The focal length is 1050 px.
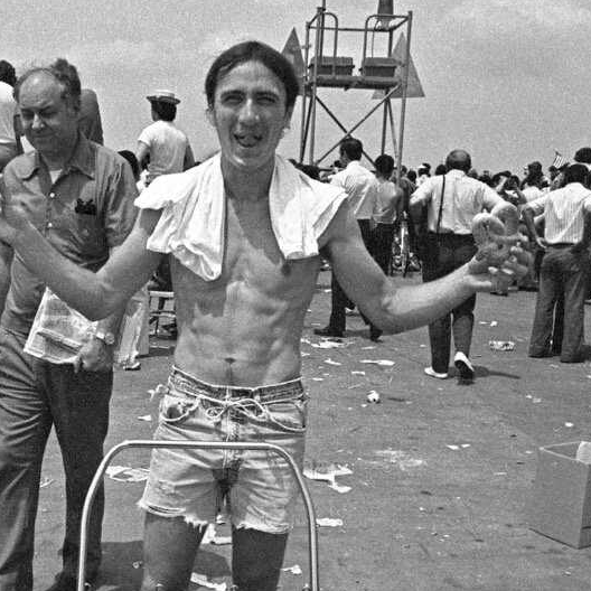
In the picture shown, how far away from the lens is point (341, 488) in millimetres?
6689

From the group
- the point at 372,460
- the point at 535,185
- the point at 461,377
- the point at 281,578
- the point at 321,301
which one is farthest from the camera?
the point at 535,185

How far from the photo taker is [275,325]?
3131 millimetres

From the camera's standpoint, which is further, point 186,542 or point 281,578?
point 281,578

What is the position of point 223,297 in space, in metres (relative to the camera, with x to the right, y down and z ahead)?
(-0.21, 0.01, 3.12)

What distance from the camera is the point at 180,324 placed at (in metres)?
3.19

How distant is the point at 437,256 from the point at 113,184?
22.8 ft

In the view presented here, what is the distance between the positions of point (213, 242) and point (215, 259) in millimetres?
50

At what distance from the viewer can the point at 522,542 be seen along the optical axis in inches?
232

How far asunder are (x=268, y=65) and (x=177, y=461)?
3.80 feet

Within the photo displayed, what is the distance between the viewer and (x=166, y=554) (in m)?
3.07

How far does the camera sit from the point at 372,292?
125 inches

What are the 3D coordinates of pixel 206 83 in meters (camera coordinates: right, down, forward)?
(-0.26, -0.60, 3.06)

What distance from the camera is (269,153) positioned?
10.1 ft

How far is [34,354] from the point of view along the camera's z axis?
13.7ft

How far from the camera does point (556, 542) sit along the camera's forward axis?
589cm

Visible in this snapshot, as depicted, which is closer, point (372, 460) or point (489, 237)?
point (489, 237)

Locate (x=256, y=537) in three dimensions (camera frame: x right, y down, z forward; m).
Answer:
(-0.11, 0.73, 3.12)

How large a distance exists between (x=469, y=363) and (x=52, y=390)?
276 inches

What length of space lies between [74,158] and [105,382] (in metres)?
0.93

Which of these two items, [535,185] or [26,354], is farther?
[535,185]

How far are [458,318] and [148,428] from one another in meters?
4.00

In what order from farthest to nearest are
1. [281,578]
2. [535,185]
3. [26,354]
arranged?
[535,185]
[281,578]
[26,354]
